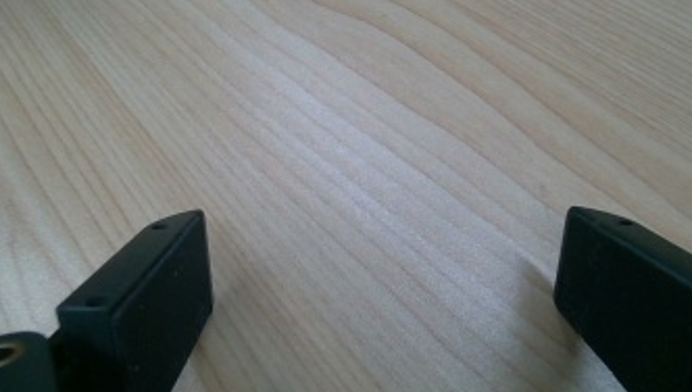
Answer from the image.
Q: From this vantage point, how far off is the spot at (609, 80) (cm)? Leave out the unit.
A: 13.6
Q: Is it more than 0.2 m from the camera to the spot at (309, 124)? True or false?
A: False
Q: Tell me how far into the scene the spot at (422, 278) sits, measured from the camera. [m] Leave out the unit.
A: 0.105
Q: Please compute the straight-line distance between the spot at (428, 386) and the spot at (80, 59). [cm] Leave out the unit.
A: 13.6
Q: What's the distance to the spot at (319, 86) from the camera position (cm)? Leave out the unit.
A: 13.3
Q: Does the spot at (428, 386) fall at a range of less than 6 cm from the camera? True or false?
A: False
